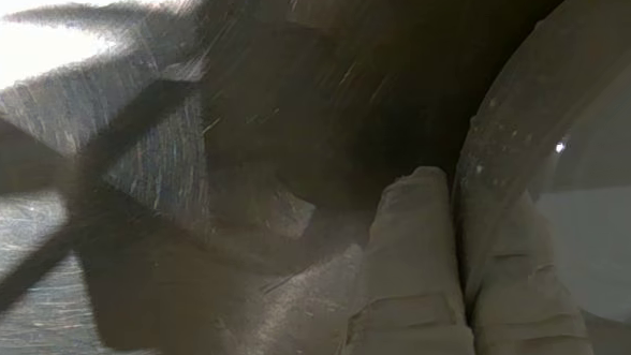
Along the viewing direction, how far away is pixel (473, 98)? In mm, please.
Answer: Depth: 144 millimetres.
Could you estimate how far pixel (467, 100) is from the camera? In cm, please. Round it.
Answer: Somewhere near 14 centimetres.
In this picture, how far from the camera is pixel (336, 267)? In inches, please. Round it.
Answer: 6 inches or so.
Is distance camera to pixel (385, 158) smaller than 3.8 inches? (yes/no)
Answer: No
